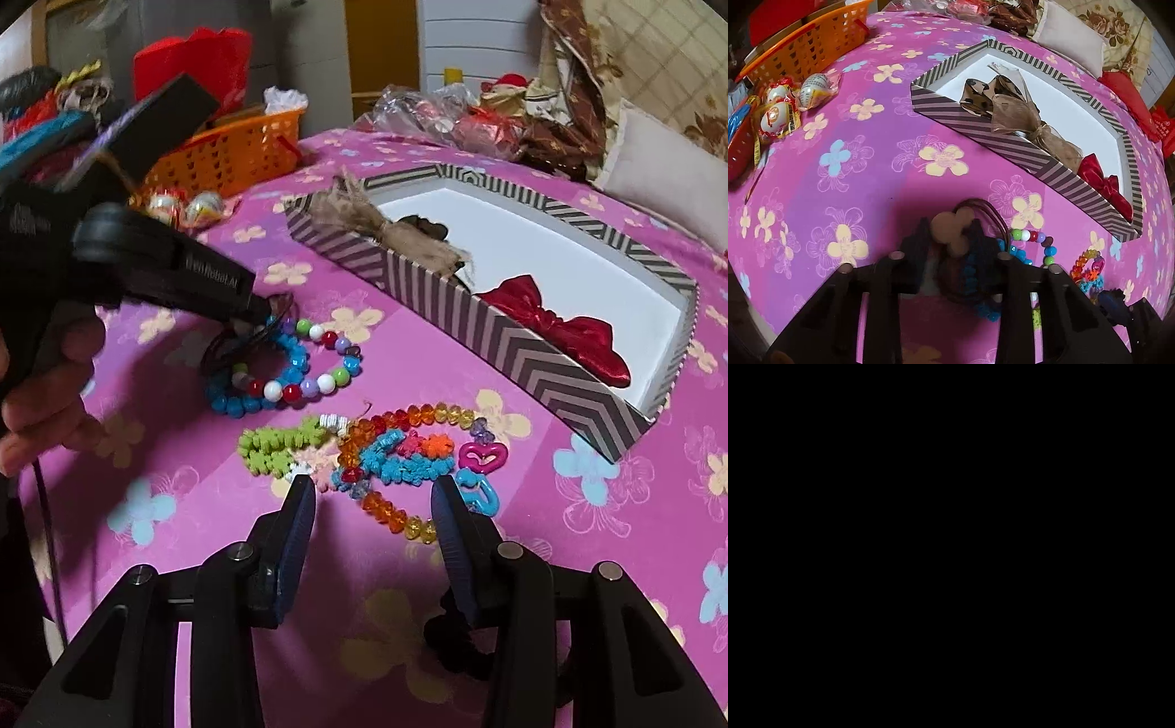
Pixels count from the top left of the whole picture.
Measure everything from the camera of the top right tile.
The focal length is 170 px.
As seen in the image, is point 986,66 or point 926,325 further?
point 986,66

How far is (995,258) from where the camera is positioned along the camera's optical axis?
7.8 centimetres

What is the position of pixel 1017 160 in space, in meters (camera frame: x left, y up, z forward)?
(-0.065, 0.022, 0.153)

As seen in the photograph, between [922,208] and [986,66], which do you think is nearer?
[922,208]

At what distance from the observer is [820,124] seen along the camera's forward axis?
0.529ft

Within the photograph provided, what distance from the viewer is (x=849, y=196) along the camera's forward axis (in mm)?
132

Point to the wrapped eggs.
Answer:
(778, 118)

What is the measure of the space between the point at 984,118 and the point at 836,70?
0.961 ft

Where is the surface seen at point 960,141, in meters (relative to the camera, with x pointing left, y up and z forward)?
(-0.011, 0.041, 0.167)

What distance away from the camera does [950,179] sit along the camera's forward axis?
14.9 cm

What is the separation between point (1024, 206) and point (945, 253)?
0.081m

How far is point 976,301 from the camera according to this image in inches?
4.14

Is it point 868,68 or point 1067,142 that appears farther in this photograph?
point 868,68

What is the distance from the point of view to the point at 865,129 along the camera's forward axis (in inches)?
6.39

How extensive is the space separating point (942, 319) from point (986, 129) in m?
0.160

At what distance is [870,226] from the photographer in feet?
0.407

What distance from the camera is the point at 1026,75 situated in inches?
9.60

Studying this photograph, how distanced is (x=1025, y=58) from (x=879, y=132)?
0.283m
